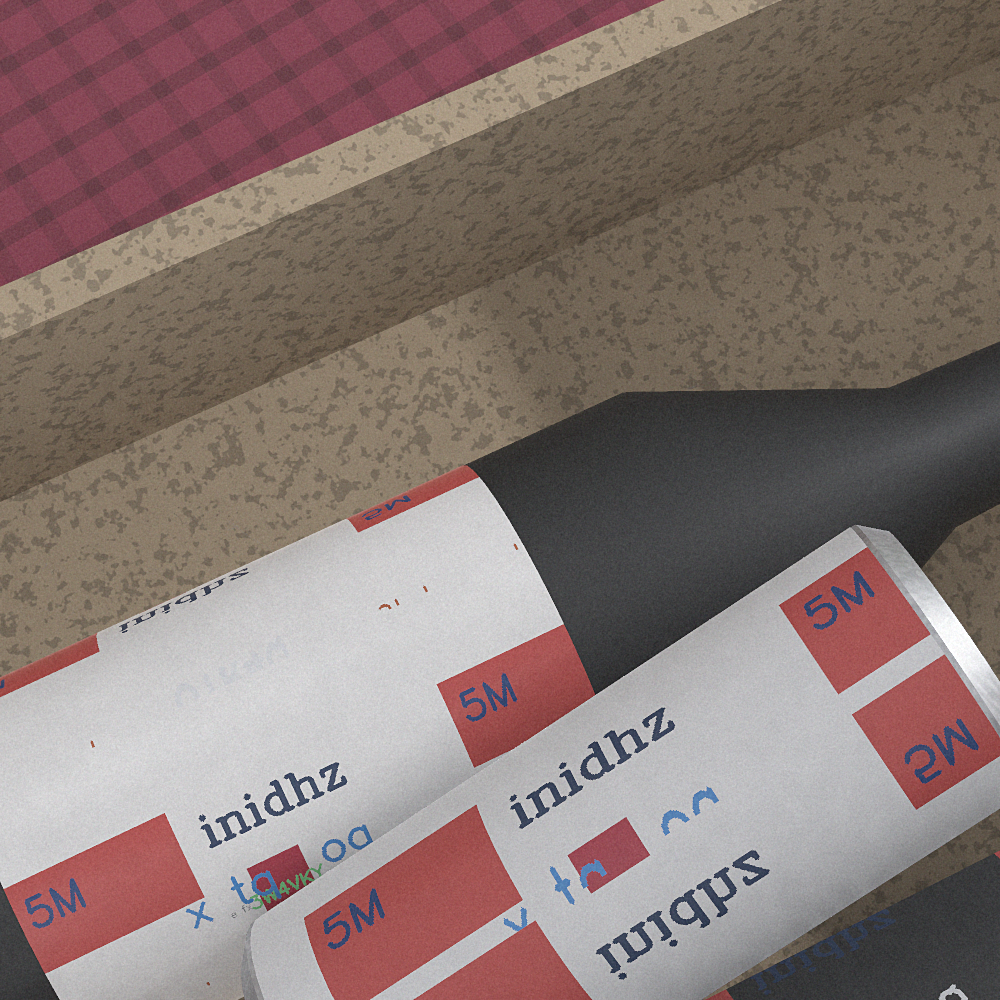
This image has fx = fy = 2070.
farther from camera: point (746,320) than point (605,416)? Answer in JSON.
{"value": true}
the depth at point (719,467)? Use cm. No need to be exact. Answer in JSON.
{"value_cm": 39}
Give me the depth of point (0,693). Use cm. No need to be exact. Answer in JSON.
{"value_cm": 39}
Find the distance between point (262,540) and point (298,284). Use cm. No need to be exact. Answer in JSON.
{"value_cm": 6}
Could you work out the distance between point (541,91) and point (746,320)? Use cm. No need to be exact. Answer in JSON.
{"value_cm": 9}
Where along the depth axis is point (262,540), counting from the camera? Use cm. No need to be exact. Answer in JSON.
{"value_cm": 46}
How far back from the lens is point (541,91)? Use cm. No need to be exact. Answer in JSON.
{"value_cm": 42}
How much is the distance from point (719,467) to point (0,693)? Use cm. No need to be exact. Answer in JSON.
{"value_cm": 14}
